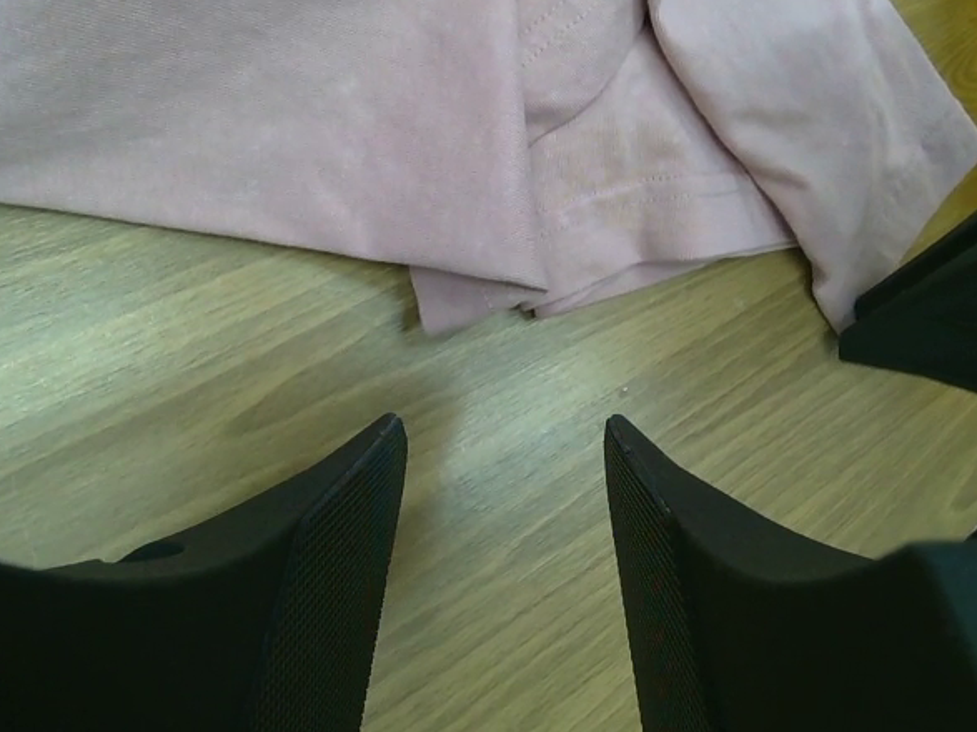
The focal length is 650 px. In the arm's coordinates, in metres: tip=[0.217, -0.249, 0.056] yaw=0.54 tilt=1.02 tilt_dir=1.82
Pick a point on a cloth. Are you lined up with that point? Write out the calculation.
Cloth: at (551, 125)
Where the gripper would land if lowered straight down: (443, 425)
Error right in the picture ≈ 0.023 m
Error up in the picture ≈ 0.083 m
Picture right, in the arm's axes = (cos(yaw), sin(yaw)) = (cos(0.54), sin(0.54)) = (0.858, 0.514)
Picture up, in the arm's axes = (-sin(yaw), cos(yaw)) = (-0.514, 0.858)
Move = error right · picture right + error up · picture up = 0.023 · (0.858, 0.514) + 0.083 · (-0.514, 0.858) = (-0.023, 0.083) m
Target = tip + move = (0.217, -0.249) + (-0.023, 0.083) = (0.194, -0.166) m
Length of the move = √((-0.023)² + 0.083²) = 0.086 m
Lined up (within 0.02 m)? 0.086 ≥ 0.02, so no
